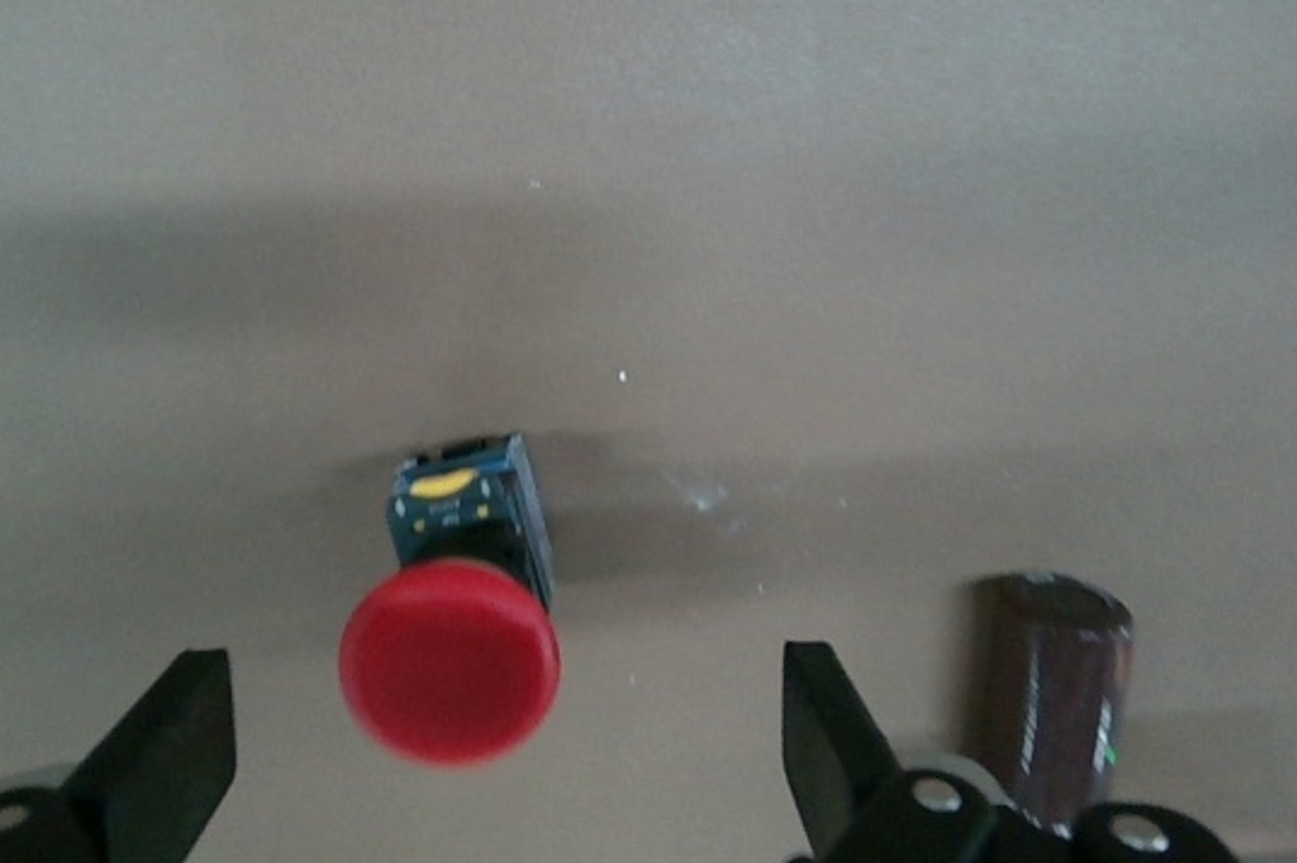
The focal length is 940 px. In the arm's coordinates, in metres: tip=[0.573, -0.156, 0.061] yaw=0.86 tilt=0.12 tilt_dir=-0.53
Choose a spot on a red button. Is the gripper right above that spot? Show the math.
Red button: at (449, 661)
Where the gripper would land: (515, 636)
Error right in the image: about -0.012 m
Error up in the image: about -0.004 m
Image right, in the arm's axes = (cos(yaw), sin(yaw)) = (cos(0.86), sin(0.86)) = (0.652, 0.758)
Image up, in the arm's axes = (-sin(yaw), cos(yaw)) = (-0.758, 0.652)
Move = error right * image right + error up * image up = -0.012 * (0.652, 0.758) + (-0.004) * (-0.758, 0.652) = (-0.005, -0.012) m
Target = tip + move = (0.573, -0.156) + (-0.005, -0.012) = (0.568, -0.168) m
Distance to move = sqrt((-0.005)^2 + (-0.012)^2) = 0.013 m
Lined up (within 0.02 m)? 0.013 < 0.02, so yes
